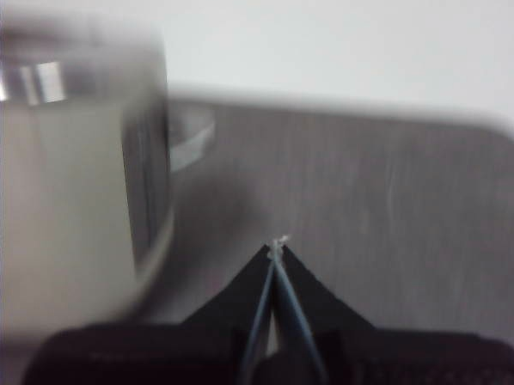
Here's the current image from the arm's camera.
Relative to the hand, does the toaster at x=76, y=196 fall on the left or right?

Left, no doubt.

